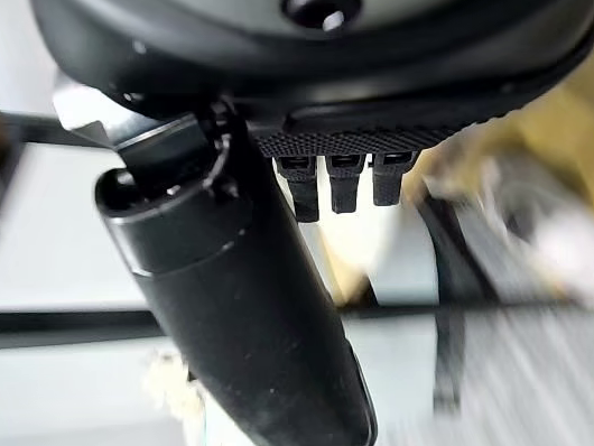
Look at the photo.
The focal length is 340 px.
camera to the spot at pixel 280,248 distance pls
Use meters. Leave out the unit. 0.070
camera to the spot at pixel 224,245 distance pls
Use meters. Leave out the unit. 0.062
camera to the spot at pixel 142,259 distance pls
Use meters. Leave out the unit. 0.061
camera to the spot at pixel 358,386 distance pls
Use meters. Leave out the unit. 0.097
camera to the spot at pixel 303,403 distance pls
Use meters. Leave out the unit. 0.084
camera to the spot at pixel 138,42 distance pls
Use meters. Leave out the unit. 0.046
